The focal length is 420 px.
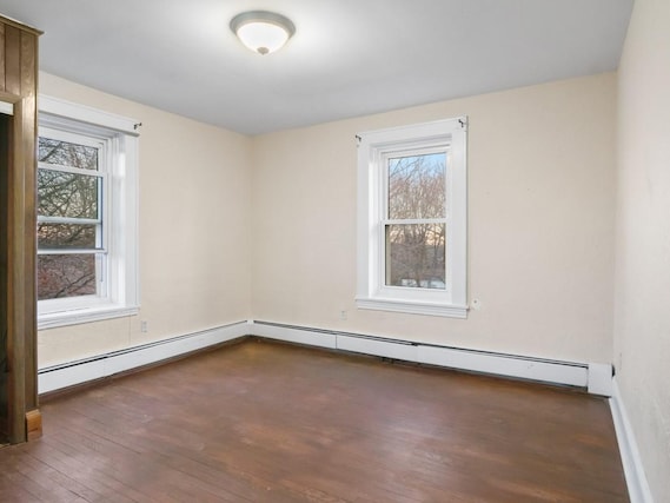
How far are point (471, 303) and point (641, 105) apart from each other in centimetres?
212

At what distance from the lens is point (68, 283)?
3.66 meters

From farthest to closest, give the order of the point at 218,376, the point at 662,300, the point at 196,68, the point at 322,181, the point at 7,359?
the point at 322,181, the point at 218,376, the point at 196,68, the point at 7,359, the point at 662,300

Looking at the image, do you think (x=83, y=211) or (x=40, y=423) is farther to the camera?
(x=83, y=211)

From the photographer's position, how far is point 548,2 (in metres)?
2.36

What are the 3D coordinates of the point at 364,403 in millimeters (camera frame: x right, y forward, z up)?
(224, 3214, -1160)

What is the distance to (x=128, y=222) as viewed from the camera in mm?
3948

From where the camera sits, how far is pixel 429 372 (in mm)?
3986

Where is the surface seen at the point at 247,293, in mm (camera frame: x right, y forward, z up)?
(-1107, 5322, -538)

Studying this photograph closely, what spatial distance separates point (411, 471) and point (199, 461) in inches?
45.9

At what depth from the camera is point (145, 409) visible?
120 inches

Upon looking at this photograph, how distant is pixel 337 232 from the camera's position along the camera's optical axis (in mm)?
4719

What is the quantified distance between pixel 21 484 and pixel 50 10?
102 inches

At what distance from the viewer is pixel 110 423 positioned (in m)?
2.80

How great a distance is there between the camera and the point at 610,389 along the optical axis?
3.31 m

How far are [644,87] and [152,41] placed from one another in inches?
114

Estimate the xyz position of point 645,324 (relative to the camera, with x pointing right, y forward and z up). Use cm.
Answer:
(148, 202, -35)

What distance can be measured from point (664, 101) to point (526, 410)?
2224 millimetres

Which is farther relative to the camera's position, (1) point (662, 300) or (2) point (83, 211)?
(2) point (83, 211)

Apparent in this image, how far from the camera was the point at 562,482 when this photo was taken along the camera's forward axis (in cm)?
216

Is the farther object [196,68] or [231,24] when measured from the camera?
[196,68]

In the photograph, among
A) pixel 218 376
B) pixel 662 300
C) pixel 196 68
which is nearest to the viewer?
pixel 662 300

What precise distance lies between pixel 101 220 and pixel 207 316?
1533mm
